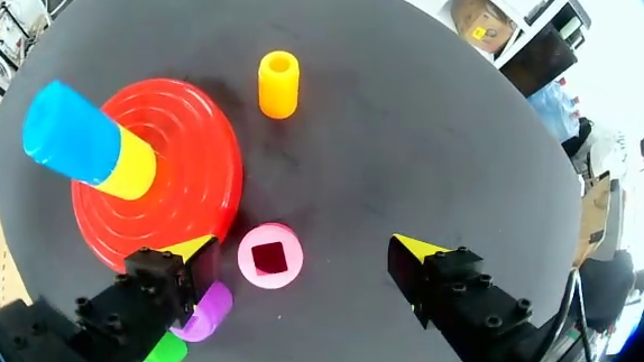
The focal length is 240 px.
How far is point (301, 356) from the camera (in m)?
0.138
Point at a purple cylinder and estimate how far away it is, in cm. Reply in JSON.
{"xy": [213, 306], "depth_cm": 11.4}
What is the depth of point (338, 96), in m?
0.208
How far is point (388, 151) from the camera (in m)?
0.199
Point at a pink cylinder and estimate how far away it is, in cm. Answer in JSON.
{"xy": [272, 250], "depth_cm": 11.6}
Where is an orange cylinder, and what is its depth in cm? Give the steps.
Pixel: (278, 71)
Edge pixels: (258, 84), (297, 84)
Size in the image = 297 - 258 = 39 px
Real size: about 2.8 cm
Depth = focal length * real size / size in the image = 240 * 2.8 / 39 = 17.2 cm
